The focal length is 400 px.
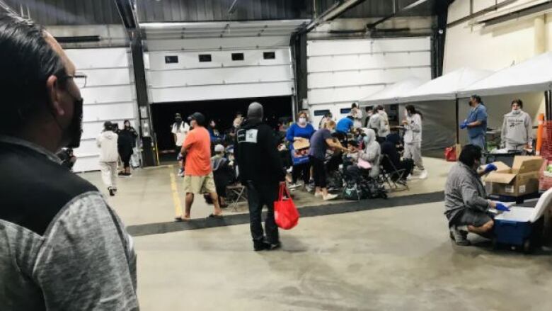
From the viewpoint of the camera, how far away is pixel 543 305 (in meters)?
3.01

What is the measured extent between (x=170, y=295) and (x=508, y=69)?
8.65m

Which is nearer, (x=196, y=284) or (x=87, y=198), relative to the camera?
(x=87, y=198)

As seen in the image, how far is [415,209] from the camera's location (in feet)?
19.5

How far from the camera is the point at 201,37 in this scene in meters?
13.4

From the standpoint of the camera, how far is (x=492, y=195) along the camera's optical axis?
15.6ft

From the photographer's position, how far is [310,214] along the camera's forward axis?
6.02 metres

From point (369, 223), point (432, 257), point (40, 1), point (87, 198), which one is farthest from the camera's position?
point (40, 1)

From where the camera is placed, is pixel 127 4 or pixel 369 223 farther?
pixel 127 4

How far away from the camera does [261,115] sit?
4.54 meters

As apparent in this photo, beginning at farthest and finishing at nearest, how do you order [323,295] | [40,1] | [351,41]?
[351,41] → [40,1] → [323,295]

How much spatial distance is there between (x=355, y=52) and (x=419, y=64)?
2624 mm

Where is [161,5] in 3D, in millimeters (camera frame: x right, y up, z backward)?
(-3572, 4660, -12289)

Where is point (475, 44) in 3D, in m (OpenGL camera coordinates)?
(6.81, 3.79, -13.48)

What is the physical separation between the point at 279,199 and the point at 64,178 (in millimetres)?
3771

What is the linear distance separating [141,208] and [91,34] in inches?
329

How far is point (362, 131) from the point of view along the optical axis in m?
7.02

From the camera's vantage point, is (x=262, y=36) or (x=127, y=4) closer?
(x=127, y=4)

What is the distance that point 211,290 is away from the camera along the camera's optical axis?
359cm

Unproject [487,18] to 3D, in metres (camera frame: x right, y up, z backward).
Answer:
(6.70, 4.34, -12.52)

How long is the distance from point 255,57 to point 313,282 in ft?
37.2

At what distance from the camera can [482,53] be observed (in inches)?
521

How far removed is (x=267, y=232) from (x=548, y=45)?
10.6 m
